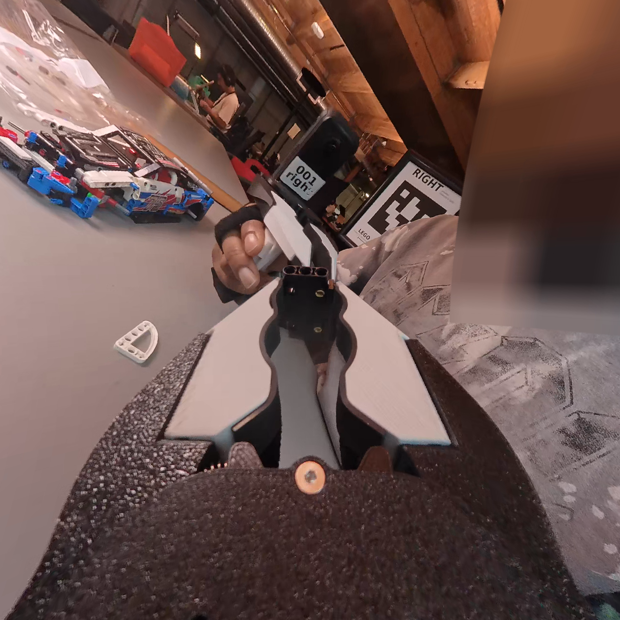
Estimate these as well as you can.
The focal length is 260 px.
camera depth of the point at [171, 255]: 13.1 inches.
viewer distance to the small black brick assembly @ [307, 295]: 5.3 inches.
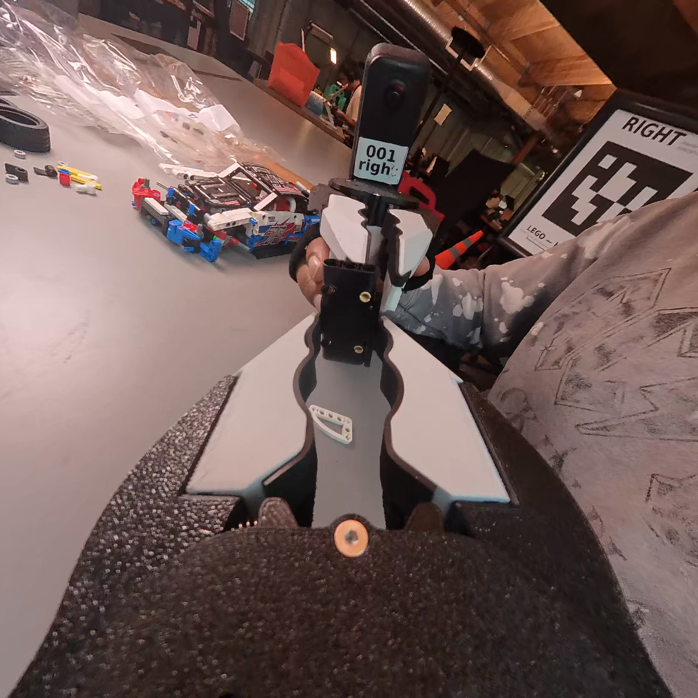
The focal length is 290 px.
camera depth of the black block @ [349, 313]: 5.1 inches.
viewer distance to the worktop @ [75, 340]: 7.3 inches.
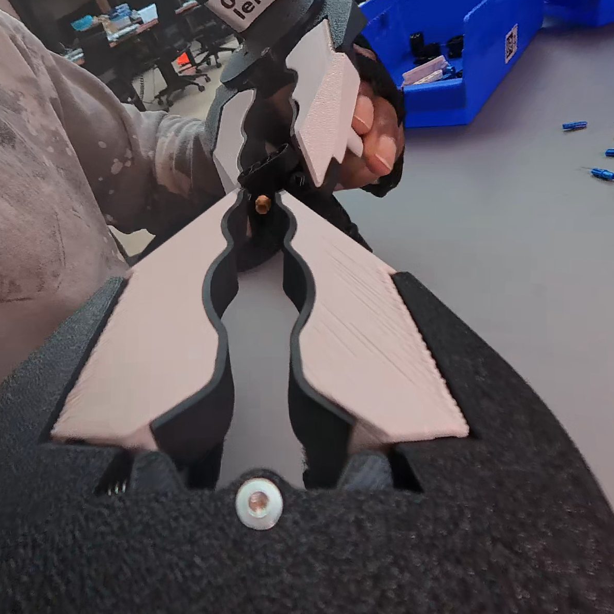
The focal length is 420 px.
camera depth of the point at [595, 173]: 11.9 inches.
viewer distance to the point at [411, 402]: 2.9 inches.
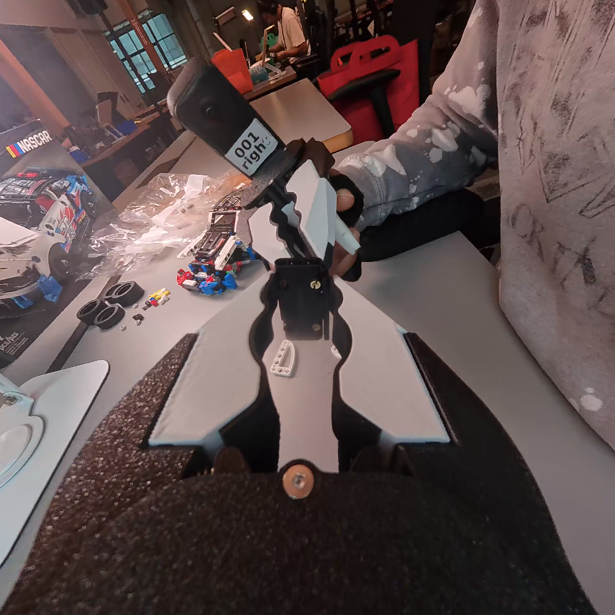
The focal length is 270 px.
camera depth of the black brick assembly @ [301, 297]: 5.3 inches.
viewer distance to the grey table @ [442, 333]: 9.7 inches.
